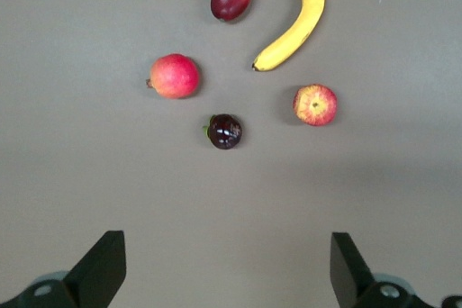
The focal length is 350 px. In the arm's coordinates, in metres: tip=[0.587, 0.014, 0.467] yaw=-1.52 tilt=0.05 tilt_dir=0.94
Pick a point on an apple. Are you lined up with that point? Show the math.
Apple: at (315, 100)
Spot straight below the gripper: (254, 137)
Offset right in the picture ≈ 0.101 m
Offset up in the picture ≈ 0.066 m
Picture right, in the arm's axes = (cos(yaw), sin(yaw)) = (cos(-1.52), sin(-1.52)) = (0.051, -0.999)
Picture up, in the arm's axes = (-sin(yaw), cos(yaw)) = (0.999, 0.051)
Move = offset right × picture right + offset up × picture up = 0.101 × (0.051, -0.999) + 0.066 × (0.999, 0.051) = (0.071, -0.098) m
Goal = tip + move = (0.587, 0.014) + (0.071, -0.098) = (0.658, -0.084) m
Length of the move = √(0.071² + (-0.098)²) = 0.121 m
Lined up (within 0.02 m)? 0.121 ≥ 0.02, so no
